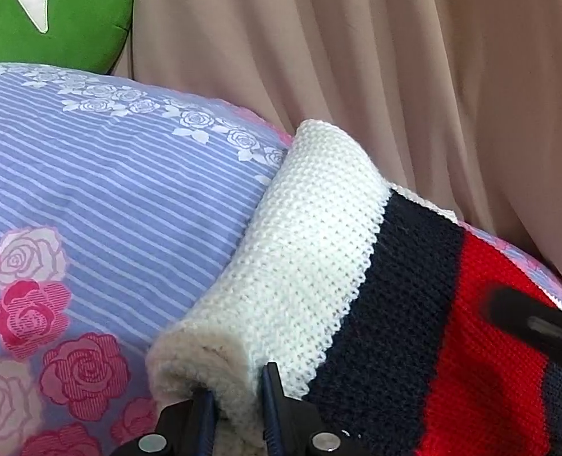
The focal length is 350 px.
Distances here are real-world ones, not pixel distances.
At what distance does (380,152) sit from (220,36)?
0.19 m

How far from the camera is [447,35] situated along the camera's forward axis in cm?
24.3

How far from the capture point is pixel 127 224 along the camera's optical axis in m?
0.14

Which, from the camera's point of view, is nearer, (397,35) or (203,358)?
(203,358)

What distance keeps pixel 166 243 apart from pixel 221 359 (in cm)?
6.5

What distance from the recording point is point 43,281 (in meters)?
0.11

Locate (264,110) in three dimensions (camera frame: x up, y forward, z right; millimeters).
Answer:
(118, 338, -14)

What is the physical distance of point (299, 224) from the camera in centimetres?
14.3

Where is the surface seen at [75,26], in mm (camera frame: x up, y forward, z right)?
(221, 274, -198)

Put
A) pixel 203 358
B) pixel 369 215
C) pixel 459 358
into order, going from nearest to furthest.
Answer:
pixel 203 358, pixel 459 358, pixel 369 215

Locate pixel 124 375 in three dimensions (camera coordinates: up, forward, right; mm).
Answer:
(-49, 104, -53)

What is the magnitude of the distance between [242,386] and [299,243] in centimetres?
6.1

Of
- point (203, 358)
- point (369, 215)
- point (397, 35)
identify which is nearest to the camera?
point (203, 358)

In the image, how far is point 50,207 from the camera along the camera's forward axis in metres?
0.14

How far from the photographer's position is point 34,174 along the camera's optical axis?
0.14 m

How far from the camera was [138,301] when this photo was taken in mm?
122

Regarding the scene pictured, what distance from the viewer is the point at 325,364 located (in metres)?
0.12

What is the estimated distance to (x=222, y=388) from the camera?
92 millimetres

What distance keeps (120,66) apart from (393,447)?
42.1 cm

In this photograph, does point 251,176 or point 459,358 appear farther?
point 251,176

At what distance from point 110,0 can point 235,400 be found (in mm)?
385

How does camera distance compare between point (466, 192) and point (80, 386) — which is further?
point (466, 192)

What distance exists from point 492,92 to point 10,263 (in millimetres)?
359
